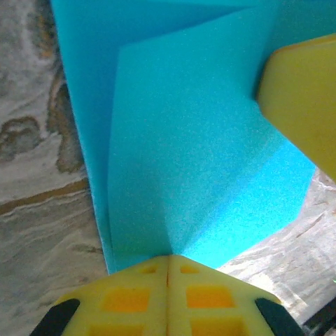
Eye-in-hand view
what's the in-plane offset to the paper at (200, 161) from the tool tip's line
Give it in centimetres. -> 0.9 centimetres right; 4.1 centimetres up
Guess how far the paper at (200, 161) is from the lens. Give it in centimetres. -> ~7.5 centimetres
